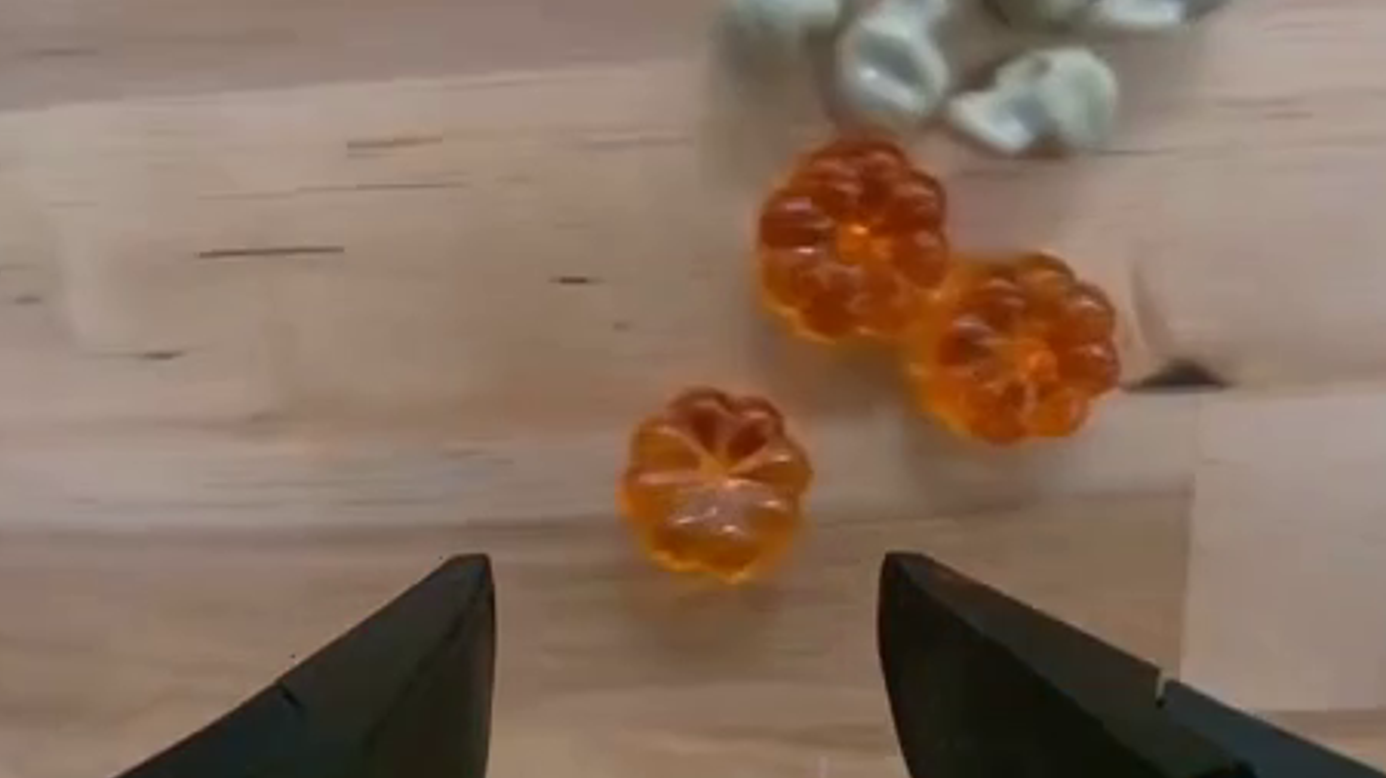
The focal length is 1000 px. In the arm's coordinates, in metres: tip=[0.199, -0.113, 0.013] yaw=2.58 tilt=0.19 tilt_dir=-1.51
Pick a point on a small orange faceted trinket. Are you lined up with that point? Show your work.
Small orange faceted trinket: pixel (717, 472)
Spot straight below the gripper: (707, 556)
Offset right in the image ~ 0.001 m
Offset up in the image ~ 0.010 m
Image right, in the arm's axes = (cos(yaw), sin(yaw)) = (cos(2.58), sin(2.58)) = (-0.846, 0.533)
Image up, in the arm's axes = (-sin(yaw), cos(yaw)) = (-0.533, -0.846)
Move = offset right * image right + offset up * image up = 0.001 * (-0.846, 0.533) + 0.010 * (-0.533, -0.846) = (-0.006, -0.008) m
Target = tip + move = (0.199, -0.113) + (-0.006, -0.008) = (0.193, -0.121) m
Distance to move = sqrt((-0.006)**2 + (-0.008)**2) = 0.010 m
Lined up (within 0.02 m)? 0.010 < 0.02, so yes
